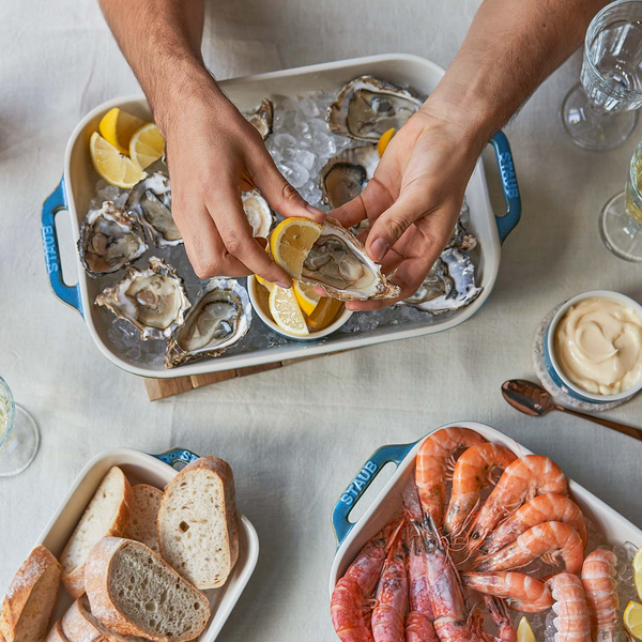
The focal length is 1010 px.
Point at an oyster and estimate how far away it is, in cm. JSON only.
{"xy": [345, 266], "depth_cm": 76.5}
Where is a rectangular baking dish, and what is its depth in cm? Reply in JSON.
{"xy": [247, 100], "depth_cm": 88.3}
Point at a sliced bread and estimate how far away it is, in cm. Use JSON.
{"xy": [200, 522], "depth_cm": 82.2}
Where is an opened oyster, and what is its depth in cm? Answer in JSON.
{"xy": [149, 300], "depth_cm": 87.9}
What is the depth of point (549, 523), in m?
0.797
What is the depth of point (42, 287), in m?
0.916
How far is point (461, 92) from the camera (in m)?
0.779
